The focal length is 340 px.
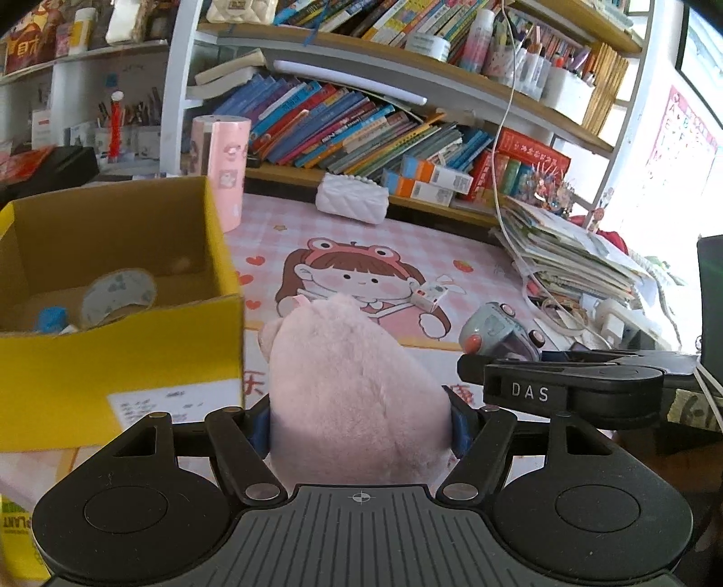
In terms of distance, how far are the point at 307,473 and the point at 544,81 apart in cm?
72.2

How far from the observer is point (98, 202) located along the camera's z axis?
0.804ft

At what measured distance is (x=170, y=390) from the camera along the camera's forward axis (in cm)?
17.6

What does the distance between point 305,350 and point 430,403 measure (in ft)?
0.160

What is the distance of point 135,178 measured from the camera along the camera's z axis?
0.479 meters

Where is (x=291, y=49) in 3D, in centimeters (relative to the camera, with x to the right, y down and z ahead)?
(-14.7, -52.9, 52.0)

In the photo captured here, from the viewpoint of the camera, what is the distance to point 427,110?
629 millimetres

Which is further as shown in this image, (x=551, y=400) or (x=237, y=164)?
(x=237, y=164)

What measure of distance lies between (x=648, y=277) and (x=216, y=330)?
2.314 ft

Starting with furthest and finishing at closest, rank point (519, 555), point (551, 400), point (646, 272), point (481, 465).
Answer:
point (646, 272), point (551, 400), point (481, 465), point (519, 555)

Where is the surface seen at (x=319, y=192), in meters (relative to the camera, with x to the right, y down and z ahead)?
(-0.075, -0.200, 0.538)

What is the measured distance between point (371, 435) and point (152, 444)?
6.8 cm

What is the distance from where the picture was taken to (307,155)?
0.633 m

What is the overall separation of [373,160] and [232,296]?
574 millimetres

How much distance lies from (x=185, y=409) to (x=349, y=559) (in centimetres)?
18.9

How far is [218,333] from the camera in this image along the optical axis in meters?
0.169

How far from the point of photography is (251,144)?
0.599 meters

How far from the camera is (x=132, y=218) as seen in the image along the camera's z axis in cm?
27.5

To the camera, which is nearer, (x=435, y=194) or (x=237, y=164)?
(x=237, y=164)

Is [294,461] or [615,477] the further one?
[294,461]

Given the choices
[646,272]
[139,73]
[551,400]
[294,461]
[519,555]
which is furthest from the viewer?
[139,73]

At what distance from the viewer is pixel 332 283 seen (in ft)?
1.333

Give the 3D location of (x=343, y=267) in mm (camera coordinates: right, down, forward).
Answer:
(-27, -58, 442)
